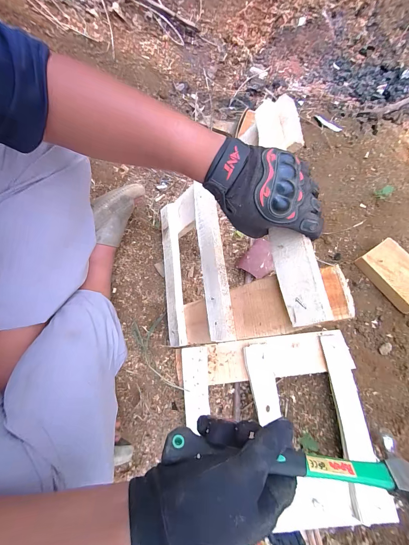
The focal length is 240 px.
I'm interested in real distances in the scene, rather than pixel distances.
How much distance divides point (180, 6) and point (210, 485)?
1305 mm

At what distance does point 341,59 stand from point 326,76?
5.77 inches

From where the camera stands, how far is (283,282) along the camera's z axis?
33.2cm

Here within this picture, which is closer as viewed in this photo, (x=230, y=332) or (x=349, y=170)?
(x=230, y=332)

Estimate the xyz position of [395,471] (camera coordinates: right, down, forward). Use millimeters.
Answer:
(199, 207, 251)

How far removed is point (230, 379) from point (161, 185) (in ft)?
1.78

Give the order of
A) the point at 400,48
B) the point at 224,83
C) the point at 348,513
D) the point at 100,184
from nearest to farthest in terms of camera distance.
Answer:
the point at 348,513
the point at 100,184
the point at 224,83
the point at 400,48

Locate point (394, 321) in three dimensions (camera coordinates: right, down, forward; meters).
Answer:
(0.451, 0.118, 0.580)

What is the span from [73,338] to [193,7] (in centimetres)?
119.4

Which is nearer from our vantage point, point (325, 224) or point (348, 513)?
point (348, 513)

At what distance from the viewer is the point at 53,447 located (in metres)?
0.28

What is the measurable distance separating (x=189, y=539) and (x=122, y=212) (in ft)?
1.69

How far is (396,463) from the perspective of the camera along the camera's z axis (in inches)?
10.09

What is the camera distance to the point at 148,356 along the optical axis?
1.794ft

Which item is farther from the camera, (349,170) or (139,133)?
(349,170)

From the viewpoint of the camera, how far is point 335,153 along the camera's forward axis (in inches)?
29.30

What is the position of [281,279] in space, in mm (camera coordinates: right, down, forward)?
(105, 10, 335)

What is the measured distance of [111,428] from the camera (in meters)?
0.36

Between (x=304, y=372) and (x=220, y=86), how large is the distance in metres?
0.95

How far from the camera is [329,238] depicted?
25.34 inches

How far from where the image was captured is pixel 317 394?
1.853ft

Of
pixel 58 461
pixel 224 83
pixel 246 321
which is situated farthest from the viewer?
pixel 224 83

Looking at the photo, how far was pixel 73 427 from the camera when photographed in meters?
0.30
